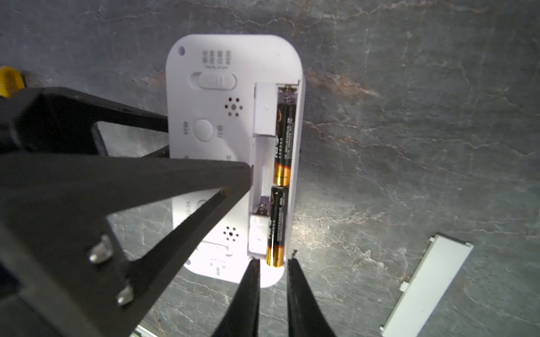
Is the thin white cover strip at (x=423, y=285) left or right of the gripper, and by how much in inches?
Right: 4.6 inches.
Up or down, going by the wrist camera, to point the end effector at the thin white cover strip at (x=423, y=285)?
Down.
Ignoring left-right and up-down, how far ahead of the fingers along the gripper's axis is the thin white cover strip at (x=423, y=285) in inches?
1.2 inches.
